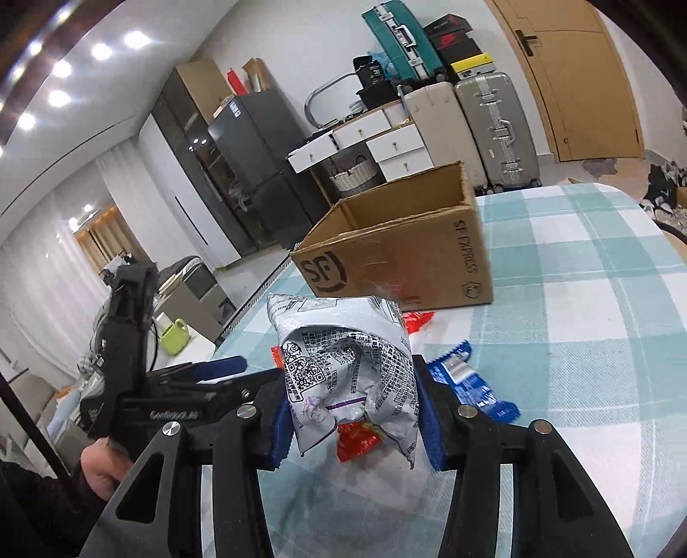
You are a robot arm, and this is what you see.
Input: I'd like to know the distance between the purple-and-silver snack bag at x=344, y=369 and the spot at pixel x=412, y=248.
Output: They're about 17.6 cm apart.
Input: Between the spot at pixel x=412, y=248 and the purple-and-silver snack bag at x=344, y=369, which is nearer the lens?
Output: Going with the purple-and-silver snack bag at x=344, y=369.
Input: The spot at pixel x=356, y=188 is how far from the camera?
Output: 200.3 cm, roughly.
Input: i need the depth for the spot at pixel x=378, y=326
Output: 10.3 cm, roughly.
Input: Work out how far the spot at pixel x=228, y=279 is from the camera's viewpoint.
Output: The spot at pixel x=228, y=279 sits about 306.3 cm away.
Input: I want to know how far the spot at pixel x=393, y=517 is from the camera.
Output: Depth: 14.0 cm.
